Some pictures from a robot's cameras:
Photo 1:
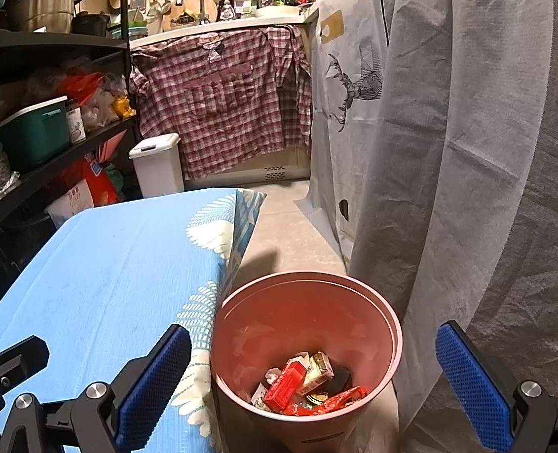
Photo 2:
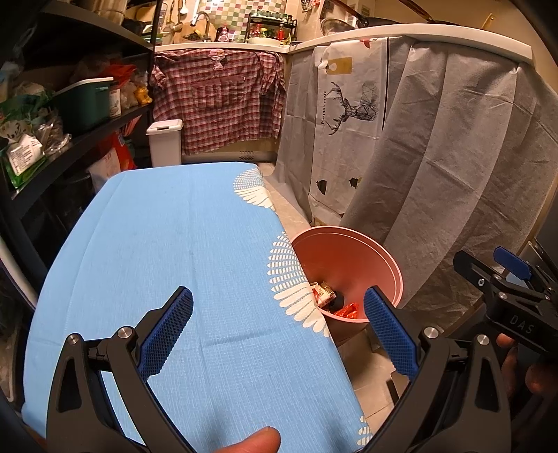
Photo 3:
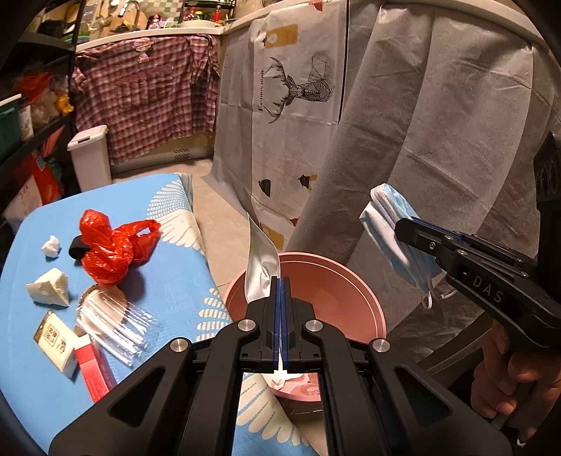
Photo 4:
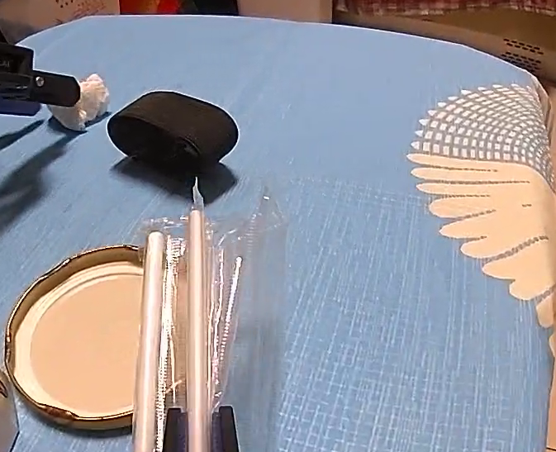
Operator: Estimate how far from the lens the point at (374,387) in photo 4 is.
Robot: Estimated at 15.9 cm.
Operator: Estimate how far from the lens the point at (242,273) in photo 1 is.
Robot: The camera is 93.4 cm from the point at (242,273) in photo 1.
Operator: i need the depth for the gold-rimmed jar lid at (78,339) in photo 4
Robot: I'd estimate 17.2 cm.
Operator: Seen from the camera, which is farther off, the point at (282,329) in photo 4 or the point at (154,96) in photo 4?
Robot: It's the point at (154,96) in photo 4.
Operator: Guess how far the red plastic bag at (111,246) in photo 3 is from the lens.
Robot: Approximately 18.4 cm.
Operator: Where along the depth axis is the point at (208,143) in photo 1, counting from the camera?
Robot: The point at (208,143) in photo 1 sits about 134.6 cm away.
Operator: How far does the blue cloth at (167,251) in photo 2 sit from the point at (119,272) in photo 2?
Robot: approx 9.2 cm
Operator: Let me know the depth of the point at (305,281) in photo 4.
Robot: Roughly 19.5 cm.
